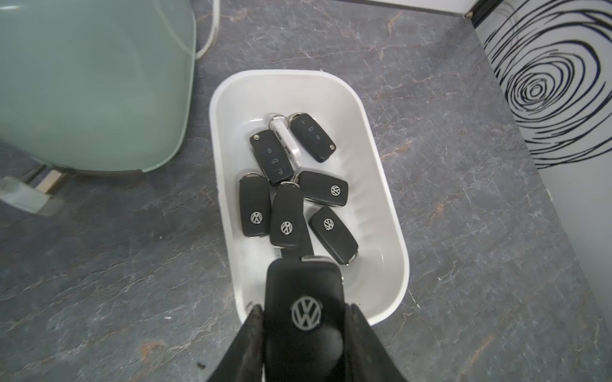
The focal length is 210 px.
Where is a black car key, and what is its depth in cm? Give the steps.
Pixel: (330, 229)
Edge pixels: (316, 213), (353, 259)
Apparent size = √((353 − 316)² + (259 − 213)²) = 59 px
Real size ≈ 6.7 cm
Distance from the camera = focal length × real size / apparent size = 210 × 6.7 / 59 = 23.8 cm
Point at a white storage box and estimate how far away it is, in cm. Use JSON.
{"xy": [256, 93], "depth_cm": 23.9}
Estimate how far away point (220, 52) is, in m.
0.293
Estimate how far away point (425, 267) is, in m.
0.287
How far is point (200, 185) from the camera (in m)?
0.241
